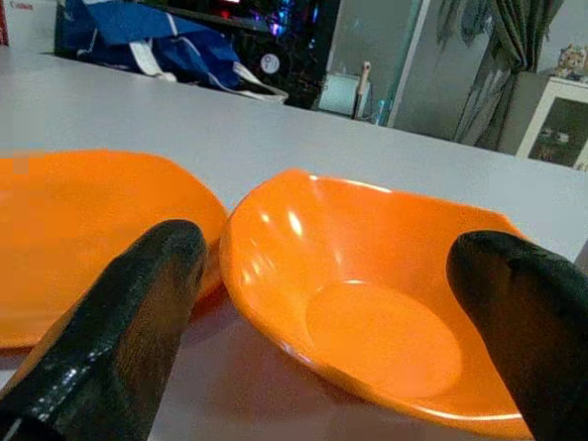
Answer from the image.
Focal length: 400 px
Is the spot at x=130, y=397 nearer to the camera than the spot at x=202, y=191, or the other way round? the spot at x=130, y=397
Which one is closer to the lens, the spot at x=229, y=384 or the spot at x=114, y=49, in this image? the spot at x=229, y=384
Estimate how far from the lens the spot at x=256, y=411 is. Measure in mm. 157 mm
